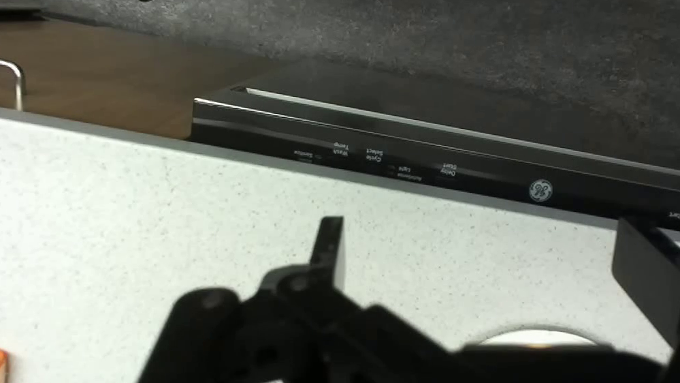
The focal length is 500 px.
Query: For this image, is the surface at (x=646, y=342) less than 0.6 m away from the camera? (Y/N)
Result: Y
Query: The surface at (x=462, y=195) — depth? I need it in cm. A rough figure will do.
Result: 39 cm
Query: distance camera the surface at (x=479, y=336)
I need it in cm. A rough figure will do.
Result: 42 cm
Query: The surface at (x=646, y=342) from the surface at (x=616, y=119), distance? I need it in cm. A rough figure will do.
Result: 94 cm
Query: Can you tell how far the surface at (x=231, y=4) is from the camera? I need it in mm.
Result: 1214 mm
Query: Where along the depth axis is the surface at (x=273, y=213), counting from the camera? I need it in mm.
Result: 403 mm
